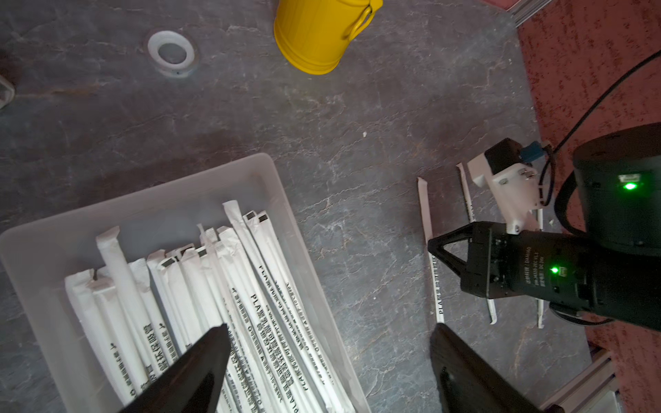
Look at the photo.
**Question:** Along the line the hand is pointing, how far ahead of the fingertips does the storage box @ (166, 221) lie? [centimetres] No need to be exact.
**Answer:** 13 centimetres

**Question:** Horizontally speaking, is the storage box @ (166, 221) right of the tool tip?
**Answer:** No

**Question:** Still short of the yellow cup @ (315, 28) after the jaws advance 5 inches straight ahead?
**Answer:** Yes

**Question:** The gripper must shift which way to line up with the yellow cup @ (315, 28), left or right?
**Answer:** Left

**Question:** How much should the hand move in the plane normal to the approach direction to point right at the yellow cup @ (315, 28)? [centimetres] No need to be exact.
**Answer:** 1 centimetre left; 13 centimetres up

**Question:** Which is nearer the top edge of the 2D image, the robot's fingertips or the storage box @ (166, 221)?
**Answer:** The storage box @ (166, 221)

